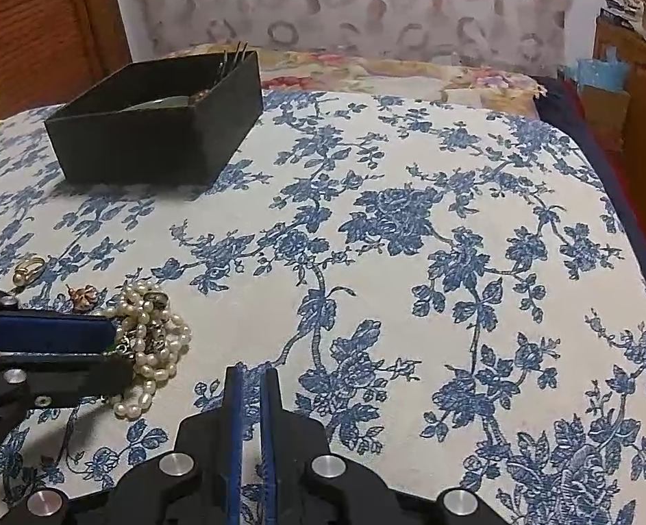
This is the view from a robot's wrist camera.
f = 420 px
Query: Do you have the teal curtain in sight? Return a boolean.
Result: false
Query: I'd like the distance from the camera to pixel (317, 301).
Result: around 19.2 centimetres
Query: Estimate the distance from the camera to pixel (56, 62).
Result: around 100.0 centimetres
Query: please estimate depth for the cover at (425, 241)
Result: around 22.2 centimetres
